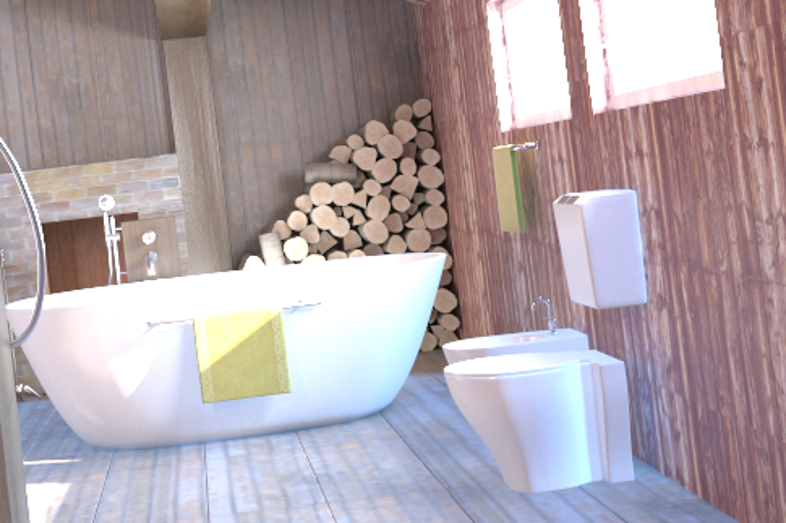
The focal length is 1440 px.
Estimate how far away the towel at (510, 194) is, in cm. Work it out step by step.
Opposite edges: (507, 145), (511, 232)
Actual size ≈ 36.4 cm
Size in the image = √((511 − 507)² + (232 − 145)²) = 87 px
Depth = focal length × actual size ÷ size in the image = 1440 × 36.4 ÷ 87 = 602.5 cm
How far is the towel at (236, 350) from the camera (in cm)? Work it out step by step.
Opposite edges: (198, 360), (286, 350)
Actual size ≈ 36.3 cm
Size in the image = √((286 − 198)² + (360 − 350)²) = 89 px
Depth = focal length × actual size ÷ size in the image = 1440 × 36.3 ÷ 89 = 587.3 cm
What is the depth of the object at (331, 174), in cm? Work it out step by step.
Opposite edges: (304, 172), (358, 172)
Actual size ≈ 31.3 cm
Size in the image = 358 − 304 = 54 px
Depth = focal length × actual size ÷ size in the image = 1440 × 31.3 ÷ 54 = 834.7 cm
